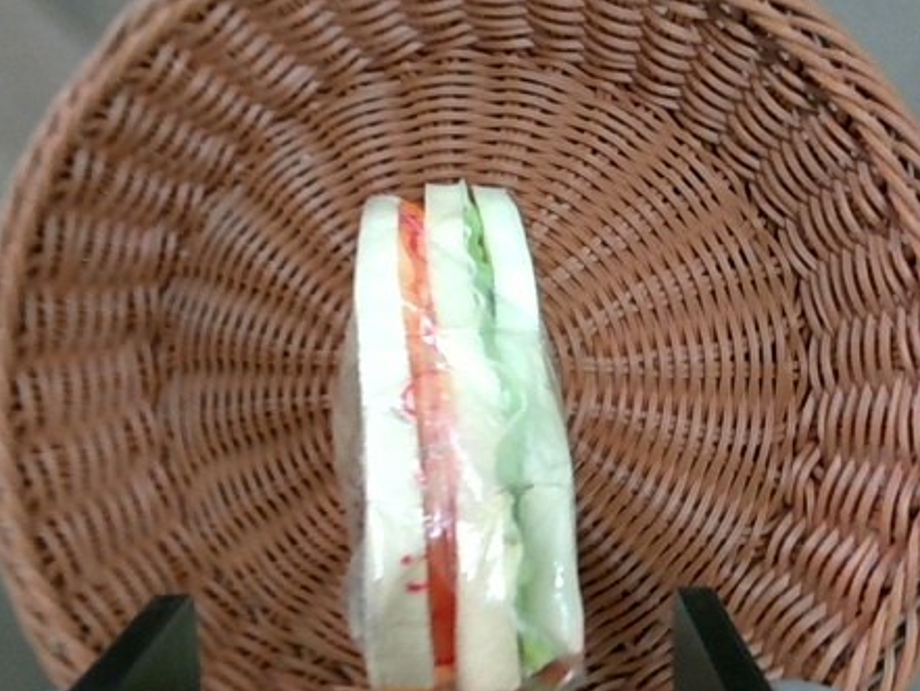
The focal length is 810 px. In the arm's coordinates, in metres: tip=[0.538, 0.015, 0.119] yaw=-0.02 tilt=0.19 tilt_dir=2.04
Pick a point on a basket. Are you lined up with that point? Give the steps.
Basket: at (797, 211)
Where the gripper would land: (436, 553)
Gap right in the picture ≈ 0.101 m
Gap up in the picture ≈ 0.080 m
Picture right, in the arm's axes = (cos(yaw), sin(yaw)) = (cos(-0.02), sin(-0.02)) = (1.000, -0.020)
Picture up, in the arm's axes = (-sin(yaw), cos(yaw)) = (0.020, 1.000)
Move = gap right × picture right + gap up × picture up = 0.101 × (1.000, -0.020) + 0.080 × (0.020, 1.000) = (0.103, 0.078) m
New position = tip + move = (0.538, 0.015) + (0.103, 0.078) = (0.641, 0.093) m
Length of the move = √(0.103² + 0.078²) = 0.129 m
Lined up (within 0.02 m)? 0.129 ≥ 0.02, so no
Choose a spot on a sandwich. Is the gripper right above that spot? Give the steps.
Sandwich: at (453, 462)
Where the gripper would land: (436, 553)
Gap right in the picture ≈ 0.002 m
Gap up in the picture ≈ 0.016 m
Picture right, in the arm's axes = (cos(yaw), sin(yaw)) = (cos(-0.02), sin(-0.02)) = (1.000, -0.020)
Picture up, in the arm's axes = (-sin(yaw), cos(yaw)) = (0.020, 1.000)
Move = gap right × picture right + gap up × picture up = 0.002 × (1.000, -0.020) + 0.016 × (0.020, 1.000) = (0.002, 0.016) m
New position = tip + move = (0.538, 0.015) + (0.002, 0.016) = (0.540, 0.031) m
Length of the move = √(0.002² + 0.016²) = 0.016 m
Lined up (within 0.02 m)? 0.016 < 0.02, so yes
